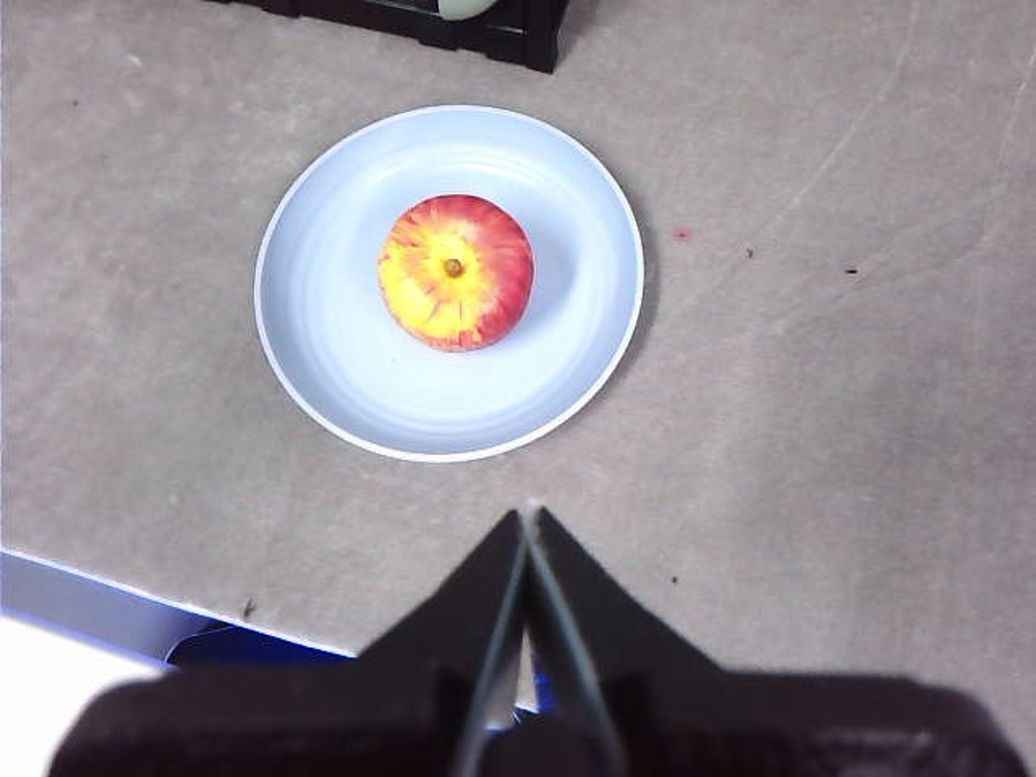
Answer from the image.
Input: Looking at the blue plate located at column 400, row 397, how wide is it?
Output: 7.7 inches
